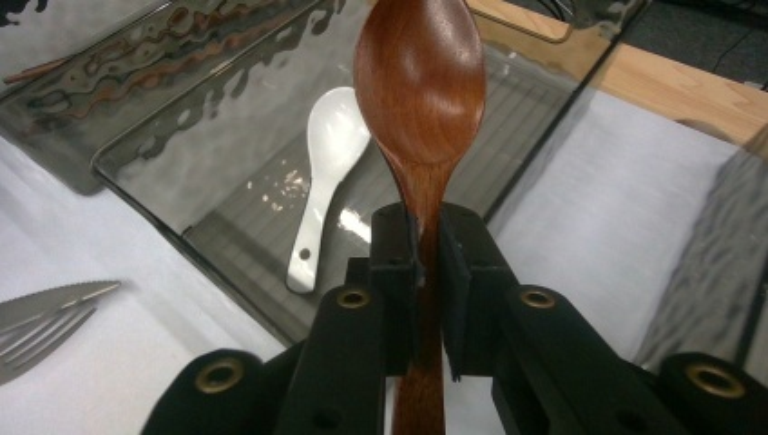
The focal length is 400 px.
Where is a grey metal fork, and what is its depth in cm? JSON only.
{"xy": [33, 339], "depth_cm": 20.2}
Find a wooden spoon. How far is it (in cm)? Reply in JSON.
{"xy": [419, 69], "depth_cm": 9.5}
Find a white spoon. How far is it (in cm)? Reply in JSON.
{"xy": [337, 131], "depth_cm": 24.7}
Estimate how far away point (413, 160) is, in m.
0.10
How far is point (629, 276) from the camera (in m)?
0.21
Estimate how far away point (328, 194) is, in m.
0.23
